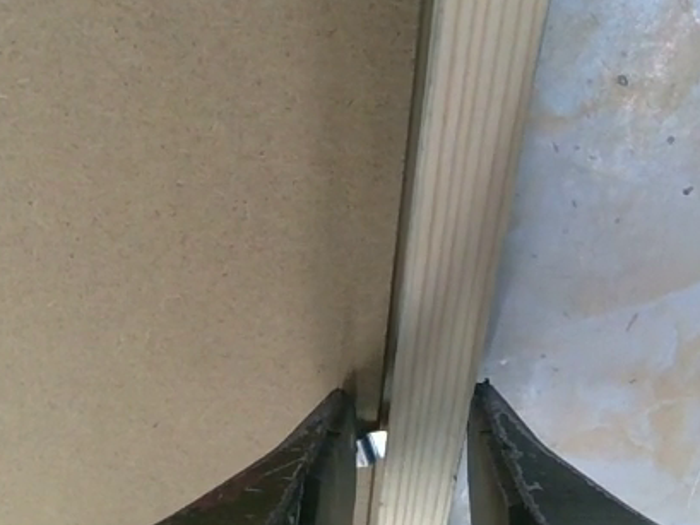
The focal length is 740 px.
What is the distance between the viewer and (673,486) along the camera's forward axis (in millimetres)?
164

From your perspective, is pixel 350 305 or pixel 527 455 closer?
pixel 527 455

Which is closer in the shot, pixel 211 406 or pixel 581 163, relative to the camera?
pixel 581 163

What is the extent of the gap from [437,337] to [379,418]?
3.1 cm

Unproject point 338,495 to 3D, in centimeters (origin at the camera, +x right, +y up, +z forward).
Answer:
(-0.2, -3.6, 11.4)

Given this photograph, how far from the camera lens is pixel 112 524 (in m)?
0.182

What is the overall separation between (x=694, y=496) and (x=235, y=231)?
0.398 feet

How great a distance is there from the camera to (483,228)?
12.0cm

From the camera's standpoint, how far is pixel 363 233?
13.7 centimetres

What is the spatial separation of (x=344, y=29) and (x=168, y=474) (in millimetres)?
109

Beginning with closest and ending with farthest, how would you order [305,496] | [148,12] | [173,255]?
[305,496]
[148,12]
[173,255]

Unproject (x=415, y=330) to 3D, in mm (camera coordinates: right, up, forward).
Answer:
(12, -12, 128)

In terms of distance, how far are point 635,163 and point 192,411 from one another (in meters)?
0.104

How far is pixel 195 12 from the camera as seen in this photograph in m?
0.121

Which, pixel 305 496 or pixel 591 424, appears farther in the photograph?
pixel 591 424

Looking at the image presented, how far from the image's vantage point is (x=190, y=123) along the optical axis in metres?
0.131

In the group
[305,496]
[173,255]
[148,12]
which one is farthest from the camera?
[173,255]

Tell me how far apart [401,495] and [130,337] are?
0.207 feet

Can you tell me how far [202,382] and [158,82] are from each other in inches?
2.48

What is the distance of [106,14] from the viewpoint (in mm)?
122

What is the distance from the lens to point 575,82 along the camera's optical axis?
0.397 ft

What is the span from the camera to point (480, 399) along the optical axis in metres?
0.130

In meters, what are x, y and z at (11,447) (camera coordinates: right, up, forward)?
(-0.075, -0.042, 0.173)
